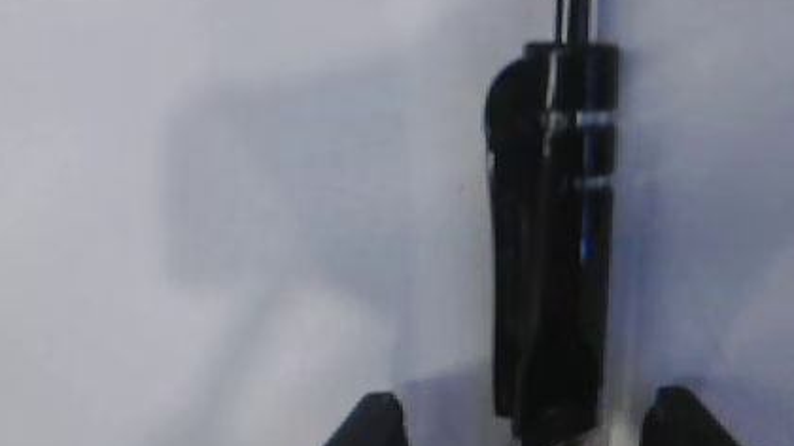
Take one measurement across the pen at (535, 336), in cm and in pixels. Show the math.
Actual size ≈ 1.4 cm
Opposite edges: (495, 335), (604, 339)
Size in pixels = √((604 − 495)² + (339 − 335)²) = 109 px
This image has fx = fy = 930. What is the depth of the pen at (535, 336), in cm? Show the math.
Distance = focal length × actual size / size in pixels = 930 × 1.4 / 109 = 11.9 cm
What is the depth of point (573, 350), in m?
0.114
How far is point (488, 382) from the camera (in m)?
0.126
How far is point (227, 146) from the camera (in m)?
0.125
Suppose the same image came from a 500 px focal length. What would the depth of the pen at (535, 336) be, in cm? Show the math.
Distance = focal length × actual size / size in pixels = 500 × 1.4 / 109 = 6.4 cm
